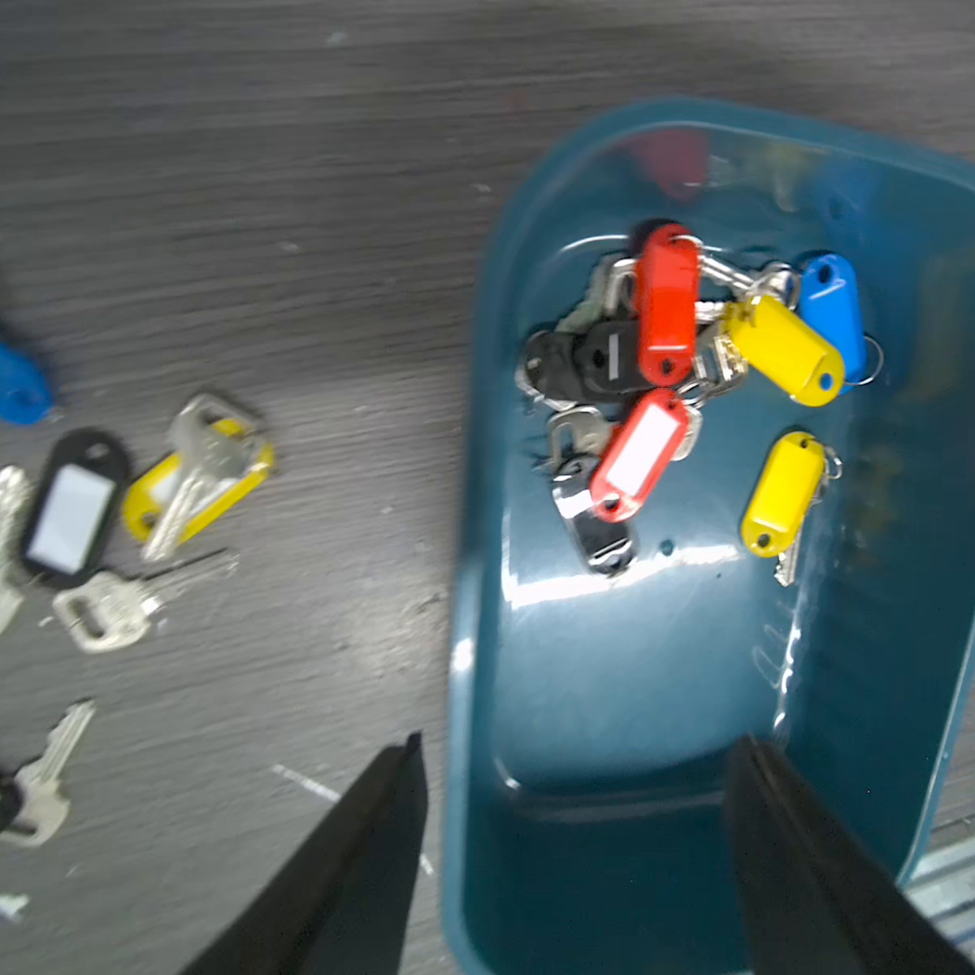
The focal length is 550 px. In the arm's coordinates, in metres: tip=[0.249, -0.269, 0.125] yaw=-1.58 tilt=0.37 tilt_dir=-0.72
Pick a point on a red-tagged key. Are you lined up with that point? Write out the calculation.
Red-tagged key: pixel (636, 458)
Where the gripper would land: (492, 562)
Error right in the image ≈ 0.050 m
Error up in the image ≈ 0.034 m
Image right, in the arm's axes = (cos(yaw), sin(yaw)) = (cos(-1.58), sin(-1.58)) = (-0.009, -1.000)
Image up, in the arm's axes = (-sin(yaw), cos(yaw)) = (1.000, -0.009)
Move = error right · image right + error up · image up = 0.050 · (-0.009, -1.000) + 0.034 · (1.000, -0.009) = (0.034, -0.050) m
New position = tip + move = (0.249, -0.269) + (0.034, -0.050) = (0.283, -0.319) m
Distance to move = √(0.034² + (-0.050)²) = 0.060 m
Lined up (within 0.02 m)? 0.060 ≥ 0.02, so no
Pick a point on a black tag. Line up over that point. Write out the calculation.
Black tag: pixel (84, 482)
Where the gripper would land: (492, 562)
Error right in the image ≈ -0.121 m
Error up in the image ≈ 0.034 m
Image right, in the arm's axes = (cos(yaw), sin(yaw)) = (cos(-1.58), sin(-1.58)) = (-0.009, -1.000)
Image up, in the arm's axes = (-sin(yaw), cos(yaw)) = (1.000, -0.009)
Move = error right · image right + error up · image up = -0.121 · (-0.009, -1.000) + 0.034 · (1.000, -0.009) = (0.035, 0.121) m
New position = tip + move = (0.249, -0.269) + (0.035, 0.121) = (0.284, -0.148) m
Distance to move = √(0.035² + 0.121²) = 0.126 m
Already lined up (within 0.02 m)? 0.126 ≥ 0.02, so no
